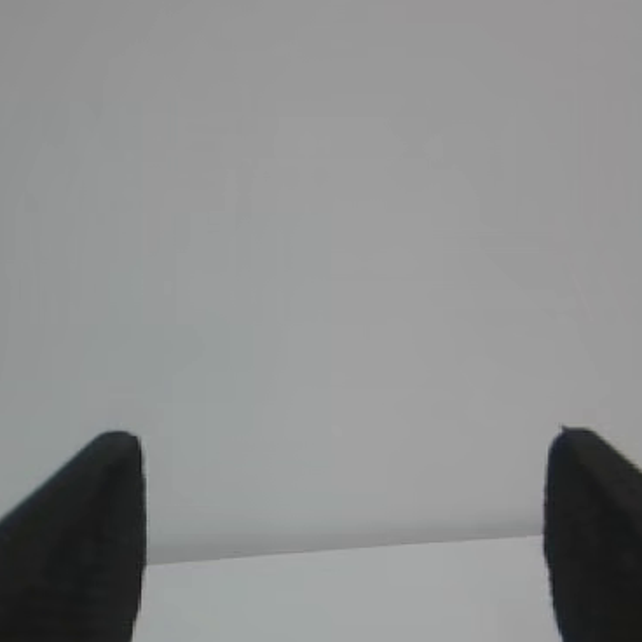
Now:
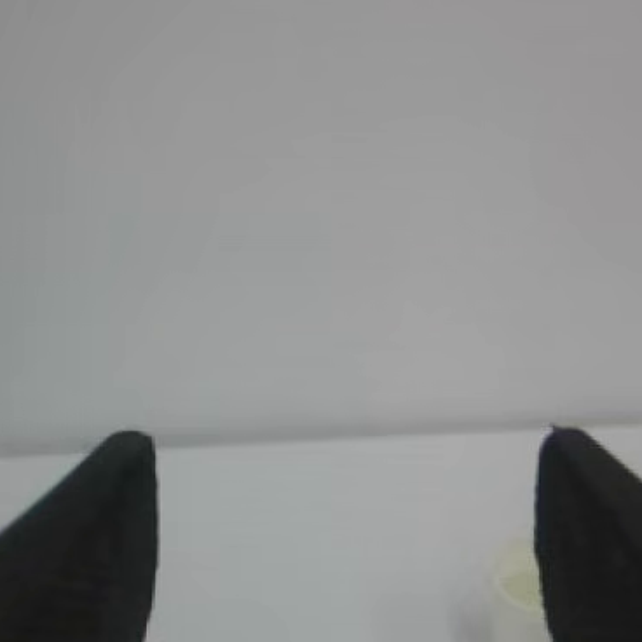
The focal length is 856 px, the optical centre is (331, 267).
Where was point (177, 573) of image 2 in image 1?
out of view
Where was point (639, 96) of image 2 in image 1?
[540, 193]
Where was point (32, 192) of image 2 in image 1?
out of view
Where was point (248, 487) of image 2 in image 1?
hidden
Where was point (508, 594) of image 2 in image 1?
out of view
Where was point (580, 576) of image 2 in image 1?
on the gripper
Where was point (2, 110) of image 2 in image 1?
out of view
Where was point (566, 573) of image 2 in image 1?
on the gripper
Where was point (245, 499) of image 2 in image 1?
out of view
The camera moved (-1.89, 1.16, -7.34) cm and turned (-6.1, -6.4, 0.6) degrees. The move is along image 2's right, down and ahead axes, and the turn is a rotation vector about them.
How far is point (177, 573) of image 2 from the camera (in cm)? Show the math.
Match in image 1: out of view, so can't triangulate
Depth ≈ 61.7 cm
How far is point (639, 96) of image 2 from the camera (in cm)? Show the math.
Match in image 1: (540, 193)
Lens distortion: small
Corrected for the turn = (540, 193) rotated by (6.1, 6.4, -0.6) degrees = (648, 93)
Parallax in x = 648 − 639 = 9 px, too small to triangulate
Depth ≈ 66.4 cm
